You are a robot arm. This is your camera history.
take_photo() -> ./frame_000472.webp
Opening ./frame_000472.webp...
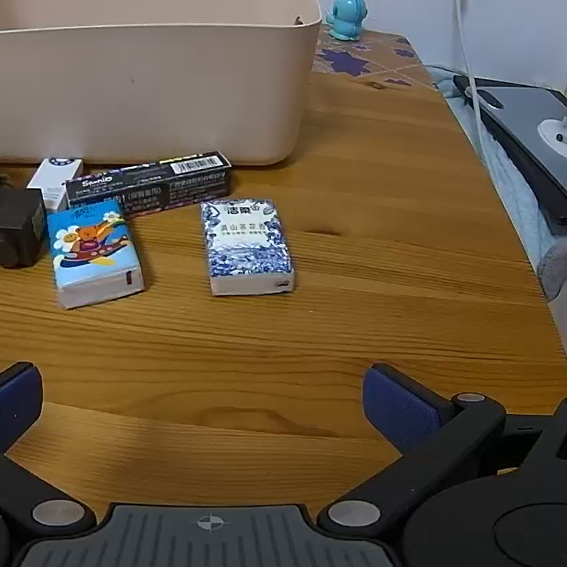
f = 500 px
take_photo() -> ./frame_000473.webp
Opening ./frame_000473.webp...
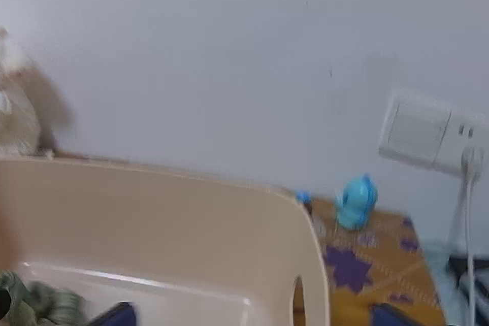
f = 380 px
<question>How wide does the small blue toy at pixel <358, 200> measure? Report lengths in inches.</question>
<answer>1.9 inches</answer>
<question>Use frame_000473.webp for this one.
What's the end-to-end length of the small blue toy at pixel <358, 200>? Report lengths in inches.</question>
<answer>3.0 inches</answer>
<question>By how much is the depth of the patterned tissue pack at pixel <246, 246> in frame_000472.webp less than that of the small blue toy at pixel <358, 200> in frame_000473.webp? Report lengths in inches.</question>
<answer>7.5 inches</answer>
